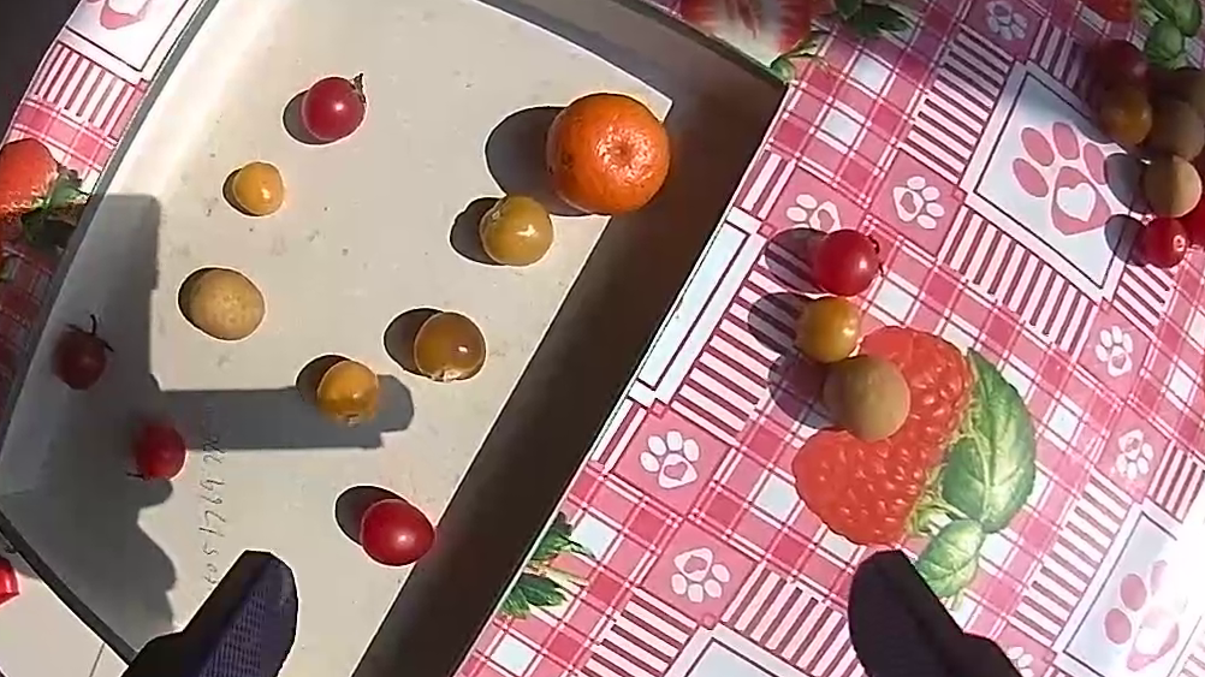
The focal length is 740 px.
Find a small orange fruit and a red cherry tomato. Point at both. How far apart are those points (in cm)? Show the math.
Small orange fruit: at (604, 143), depth ≈ 21.8 cm
Red cherry tomato: at (397, 534), depth ≈ 23.2 cm
Offset across the image ≈ 13.9 cm
Depth offset = 23.2 - 21.8 = 1.4 cm
Straight-line distance = sqrt(offset across the image^2 + depth offset^2) = sqrt(13.9^2 + 1.4^2) = 14.0 cm
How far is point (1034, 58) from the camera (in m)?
0.23
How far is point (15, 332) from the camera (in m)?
0.27
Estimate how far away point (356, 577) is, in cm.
25.1
